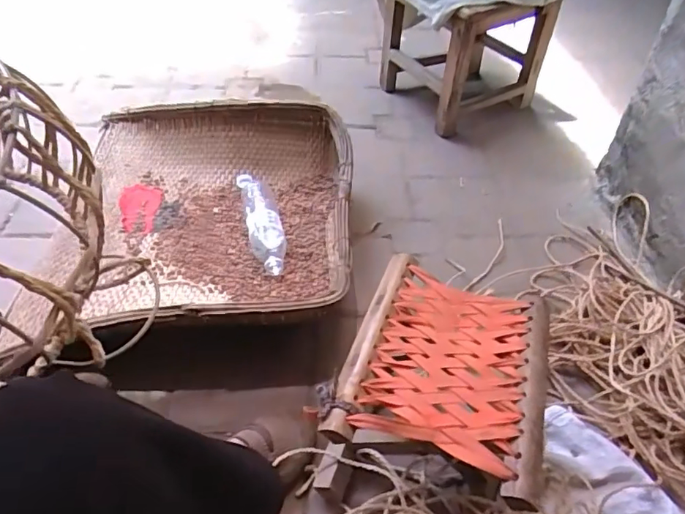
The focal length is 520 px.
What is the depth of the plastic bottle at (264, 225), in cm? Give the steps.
Edge pixels: (251, 176), (274, 276)
True span: about 19.5 cm
Span in the image = sqrt((274 - 251)^2 + (276 - 176)^2) = 103 px
Depth = focal length * true span / span in the image = 520 * 19.5 / 103 = 98.4 cm
